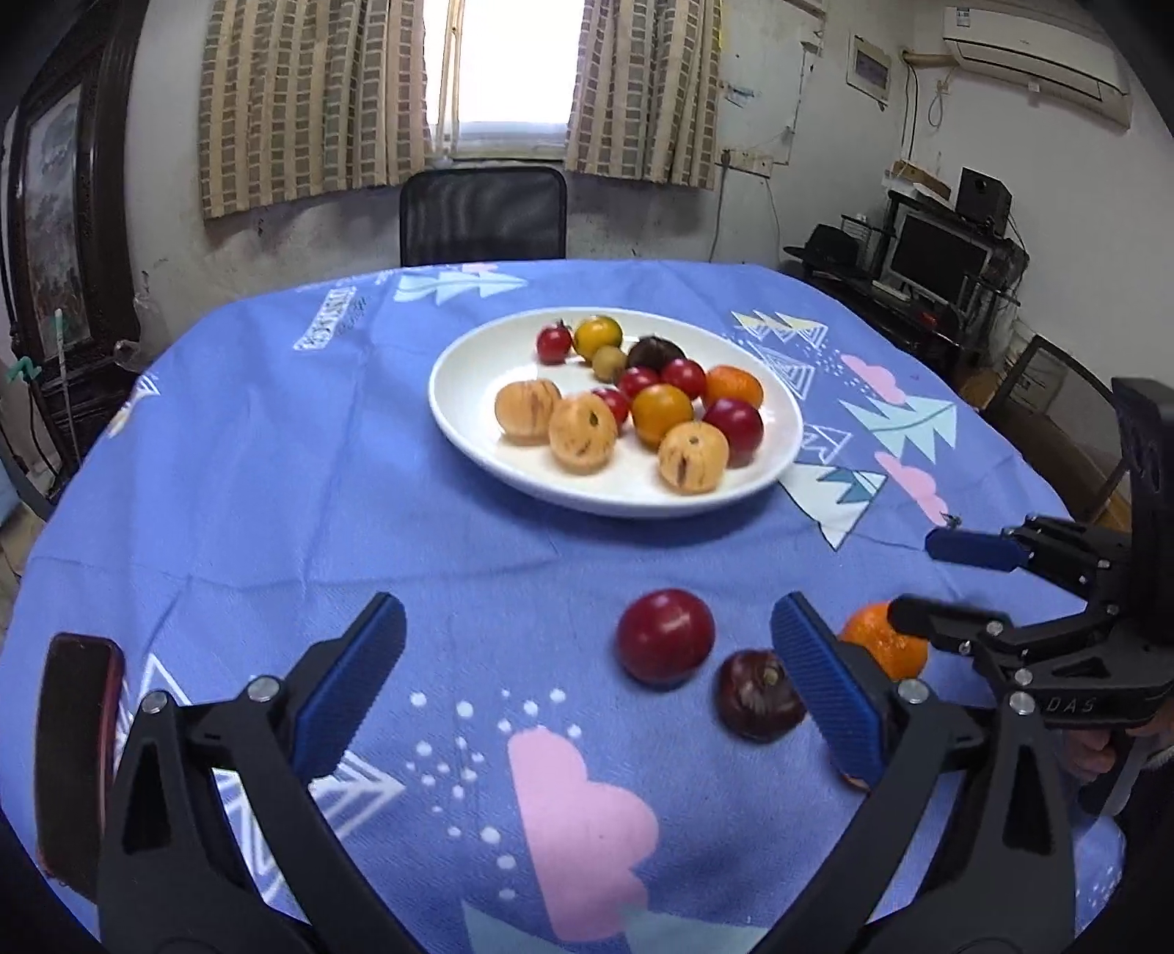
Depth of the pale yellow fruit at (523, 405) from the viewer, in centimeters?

Depth: 25.8 centimeters.

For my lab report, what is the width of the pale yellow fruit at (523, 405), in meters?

0.035 meters wide.

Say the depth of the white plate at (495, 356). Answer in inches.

Somewhere near 13.6 inches.

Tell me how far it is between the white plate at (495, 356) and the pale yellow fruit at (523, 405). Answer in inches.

It comes to 4.3 inches.

